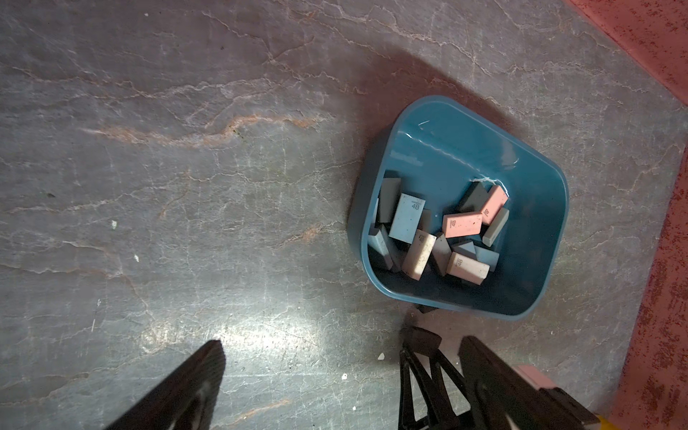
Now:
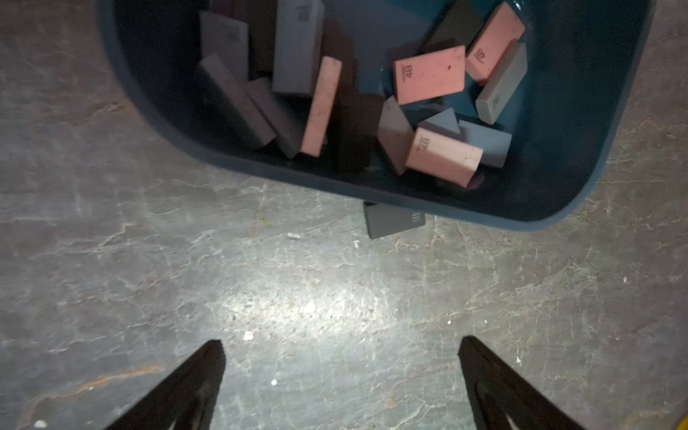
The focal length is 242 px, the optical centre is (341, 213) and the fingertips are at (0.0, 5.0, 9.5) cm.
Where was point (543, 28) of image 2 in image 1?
[516, 198]
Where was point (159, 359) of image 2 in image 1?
[290, 395]
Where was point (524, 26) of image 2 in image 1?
[507, 197]
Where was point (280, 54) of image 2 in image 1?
[397, 220]
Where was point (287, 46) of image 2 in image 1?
[403, 217]
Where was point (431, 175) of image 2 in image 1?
[459, 278]
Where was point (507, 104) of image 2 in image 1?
[497, 236]
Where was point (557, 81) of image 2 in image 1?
[522, 223]
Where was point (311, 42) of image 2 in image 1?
[417, 219]
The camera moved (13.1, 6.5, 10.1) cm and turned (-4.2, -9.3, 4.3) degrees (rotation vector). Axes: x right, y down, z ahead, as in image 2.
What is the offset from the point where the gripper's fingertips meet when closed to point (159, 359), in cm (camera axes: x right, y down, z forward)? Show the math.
Same point in image 1: (290, 395)
Lens distortion: small
Corrected for the turn = (290, 395) rotated by (4.2, 9.3, -4.3) degrees = (344, 368)
Parallax in x = 344 - 159 = 185 px
Pixels from centre = 344 - 341 = 3 px
Depth = (focal length · move right - pixels from centre · move ahead) / parallax = (242 · 13.1 - 3 · 10.1) / 185 = (3170.2 - 30.3) / 185 = 3139.9 / 185 = 17.0 cm
Right of the camera ≈ -12.8 cm
Down from the camera ≈ 9.6 cm
From the fingertips = (right, down, depth) - fingertips = (-12.8, 9.6, 17.0) - (0.0, 5.0, 9.5) = (-12.8, 4.6, 7.5) cm
Between the fingers? no
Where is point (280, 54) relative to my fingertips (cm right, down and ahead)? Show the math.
Same point in image 1: (397, 220)
Lens distortion: small
Corrected for the turn = (397, 220) rotated by (4.2, 9.3, -4.3) degrees = (440, 196)
Parallax in x = 440 - 280 = 160 px
Pixels from centre = 440 - 341 = 99 px
Depth = (focal length · move right - pixels from centre · move ahead) / parallax = (242 · 13.1 - 99 · 10.1) / 160 = (3170.2 - 999.9) / 160 = 2170.3 / 160 = 13.6 cm
Right of the camera ≈ -3.4 cm
Down from the camera ≈ -8.4 cm
From the fingertips = (right, down, depth) - fingertips = (-3.4, -8.4, 13.6) - (0.0, 5.0, 9.5) = (-3.4, -13.4, 4.1) cm
Between the fingers? no
